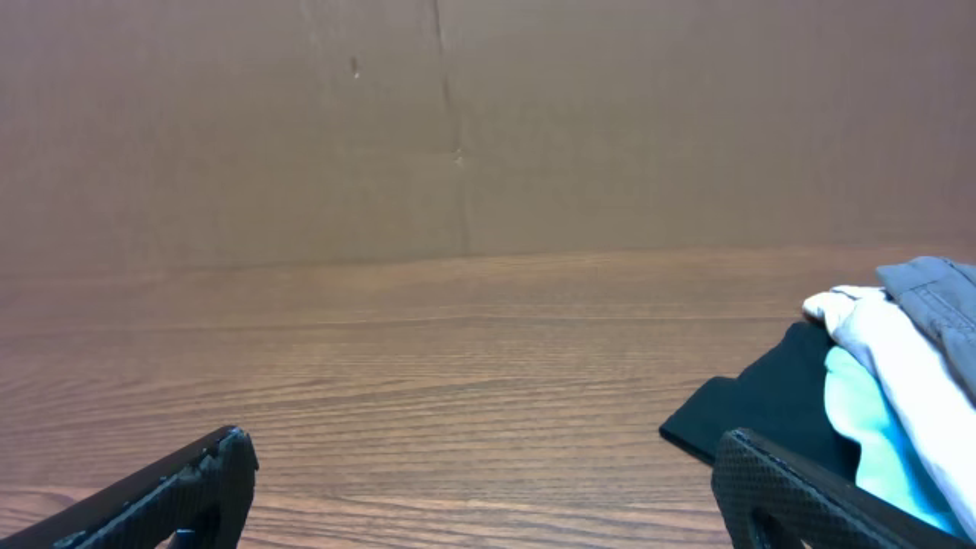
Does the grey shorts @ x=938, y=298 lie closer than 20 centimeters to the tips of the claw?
Nope.
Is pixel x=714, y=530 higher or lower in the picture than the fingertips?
Lower.
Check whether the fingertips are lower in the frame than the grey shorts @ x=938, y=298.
Yep.
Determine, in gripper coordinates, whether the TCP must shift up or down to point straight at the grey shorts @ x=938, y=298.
Down.
